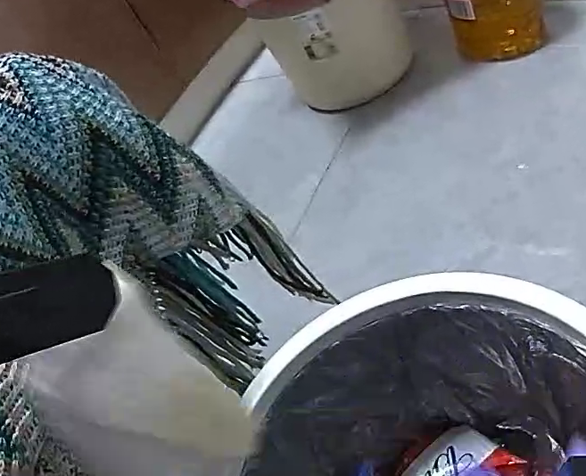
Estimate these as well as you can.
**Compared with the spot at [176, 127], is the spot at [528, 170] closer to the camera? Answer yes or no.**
Yes.

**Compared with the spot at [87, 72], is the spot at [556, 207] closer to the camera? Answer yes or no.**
No.

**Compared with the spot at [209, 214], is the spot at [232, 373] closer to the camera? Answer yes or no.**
No.

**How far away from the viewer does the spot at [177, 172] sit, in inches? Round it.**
12 inches.

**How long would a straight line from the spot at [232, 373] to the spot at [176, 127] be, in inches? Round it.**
31 inches.

